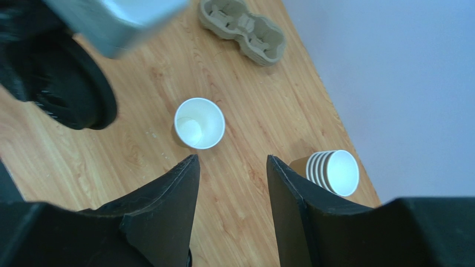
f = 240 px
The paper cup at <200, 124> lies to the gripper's left.
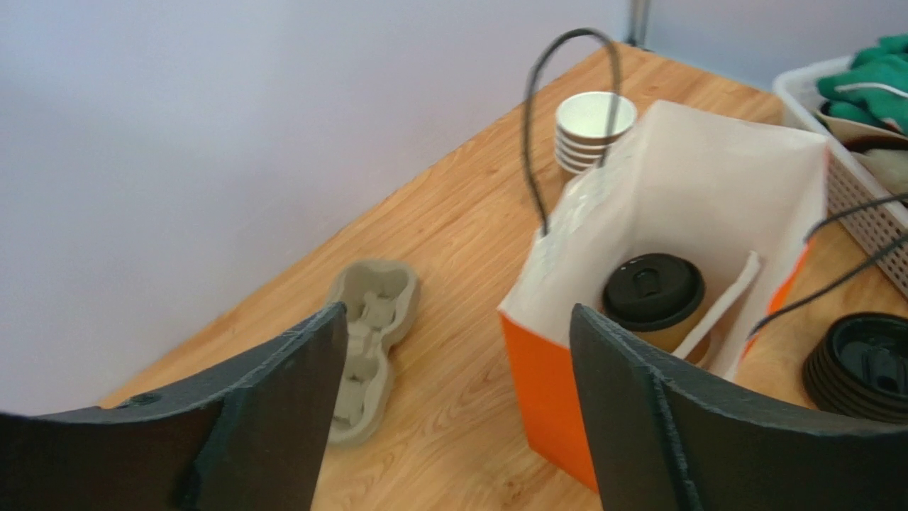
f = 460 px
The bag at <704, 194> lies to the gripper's right.
